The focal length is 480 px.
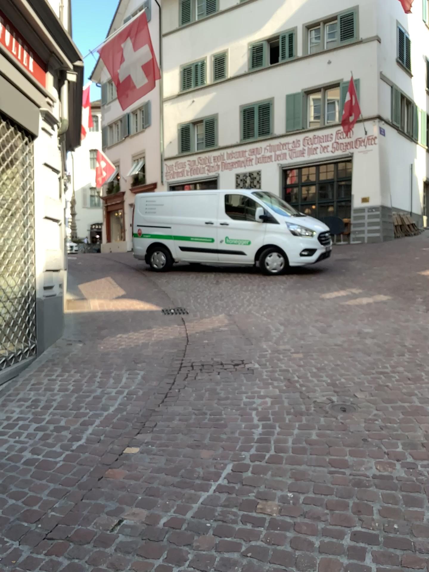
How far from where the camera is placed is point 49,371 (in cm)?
420

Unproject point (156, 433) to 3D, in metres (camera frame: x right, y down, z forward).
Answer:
(-0.37, 0.95, 3.05)

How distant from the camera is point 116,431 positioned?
311 centimetres

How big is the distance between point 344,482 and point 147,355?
8.79ft

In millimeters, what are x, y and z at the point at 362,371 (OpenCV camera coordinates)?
(1211, 716, 3967)

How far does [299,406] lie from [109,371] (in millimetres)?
1775

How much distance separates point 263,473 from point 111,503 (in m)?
0.78

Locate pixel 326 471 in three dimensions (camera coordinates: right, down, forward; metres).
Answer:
(0.57, 0.97, 2.48)

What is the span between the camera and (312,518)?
212 cm

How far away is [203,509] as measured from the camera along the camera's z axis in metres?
2.25

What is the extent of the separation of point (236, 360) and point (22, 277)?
2168mm

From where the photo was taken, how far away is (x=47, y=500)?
242 centimetres

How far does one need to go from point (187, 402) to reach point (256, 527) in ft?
4.92

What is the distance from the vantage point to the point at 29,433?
310 cm

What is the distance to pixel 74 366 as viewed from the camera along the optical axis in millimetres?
4336

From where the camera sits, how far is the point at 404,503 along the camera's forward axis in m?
2.18

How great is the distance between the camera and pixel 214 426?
10.1ft
